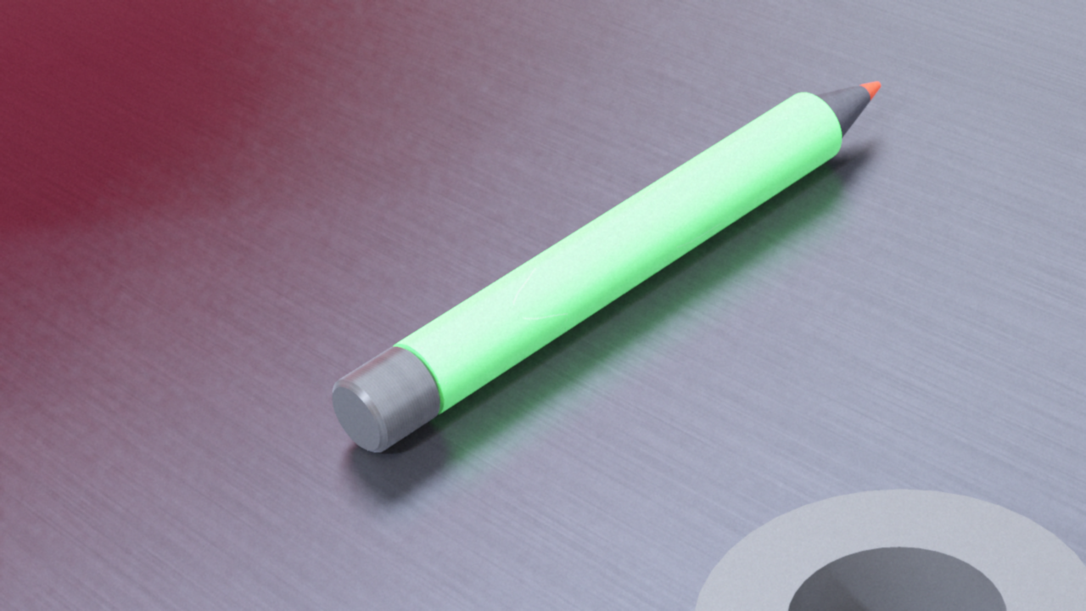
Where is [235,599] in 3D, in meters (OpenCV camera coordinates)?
(-0.052, 0.049, 0.393)

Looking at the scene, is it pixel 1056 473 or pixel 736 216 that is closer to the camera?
pixel 1056 473

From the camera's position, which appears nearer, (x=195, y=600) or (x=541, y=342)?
(x=195, y=600)

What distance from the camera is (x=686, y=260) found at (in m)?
0.462

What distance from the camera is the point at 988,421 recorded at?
40.8cm

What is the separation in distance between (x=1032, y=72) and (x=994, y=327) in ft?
0.316

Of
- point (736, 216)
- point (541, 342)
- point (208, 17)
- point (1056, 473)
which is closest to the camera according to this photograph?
point (1056, 473)

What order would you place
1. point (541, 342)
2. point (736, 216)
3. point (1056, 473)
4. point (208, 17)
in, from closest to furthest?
point (1056, 473) → point (541, 342) → point (736, 216) → point (208, 17)

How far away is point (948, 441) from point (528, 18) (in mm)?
193

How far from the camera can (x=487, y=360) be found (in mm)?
427

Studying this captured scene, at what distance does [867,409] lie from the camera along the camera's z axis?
0.415 m

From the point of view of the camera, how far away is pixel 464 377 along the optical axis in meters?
0.424

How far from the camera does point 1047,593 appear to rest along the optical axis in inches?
13.45

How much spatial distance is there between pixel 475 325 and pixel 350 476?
3.6 cm

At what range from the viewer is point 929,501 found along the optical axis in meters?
0.362

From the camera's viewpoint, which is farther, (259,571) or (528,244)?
(528,244)

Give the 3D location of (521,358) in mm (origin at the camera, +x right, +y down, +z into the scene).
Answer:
(-4, 10, 435)

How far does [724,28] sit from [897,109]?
57 mm

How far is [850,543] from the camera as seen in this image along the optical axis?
1.169 feet

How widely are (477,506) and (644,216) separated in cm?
7.5

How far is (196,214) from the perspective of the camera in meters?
0.500

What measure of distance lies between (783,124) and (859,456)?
0.093 meters

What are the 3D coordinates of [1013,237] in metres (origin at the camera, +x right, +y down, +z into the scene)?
(0.091, -0.013, 0.454)
